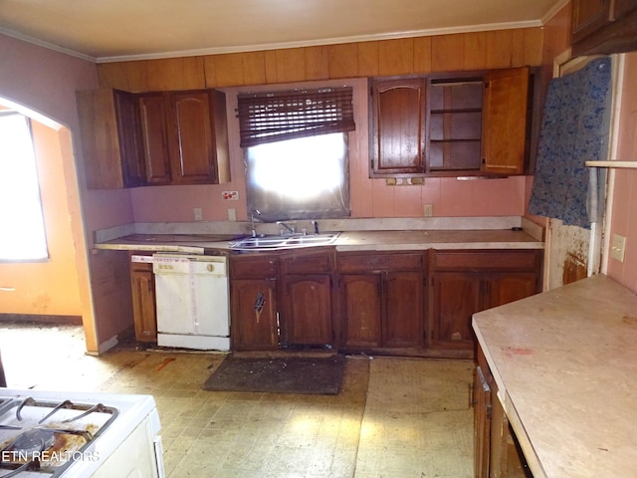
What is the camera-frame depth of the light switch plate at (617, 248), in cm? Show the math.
Edges: (619, 235), (616, 260)
True span parallel to the image plane ≈ 11.6 cm
Span in the image = sqrt((619 - 616)^2 + (260 - 235)^2) = 25 px
Focal length ≈ 430 px
Distance from the camera = focal length * true span / span in the image = 430 * 11.6 / 25 = 199.5 cm
